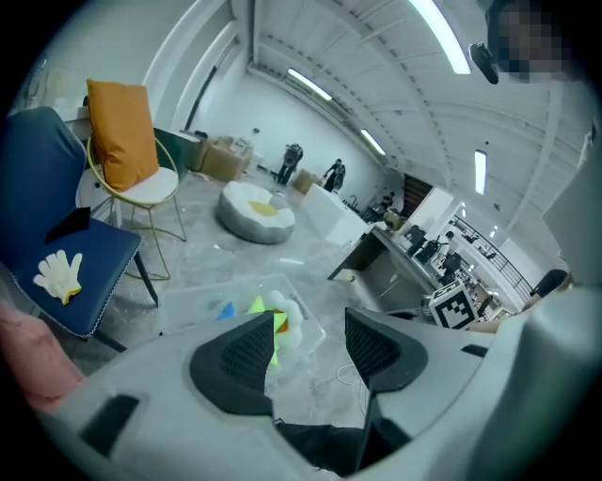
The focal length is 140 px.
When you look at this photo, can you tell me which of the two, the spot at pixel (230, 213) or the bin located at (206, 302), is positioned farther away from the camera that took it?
The spot at pixel (230, 213).
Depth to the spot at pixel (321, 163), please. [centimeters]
442.9 cm.
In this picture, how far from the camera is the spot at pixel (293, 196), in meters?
3.388 m.
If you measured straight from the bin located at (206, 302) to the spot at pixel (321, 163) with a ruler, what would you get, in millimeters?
4947 mm.
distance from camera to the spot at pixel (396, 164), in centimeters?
424.1 cm.
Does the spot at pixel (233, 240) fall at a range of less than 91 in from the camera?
Yes.
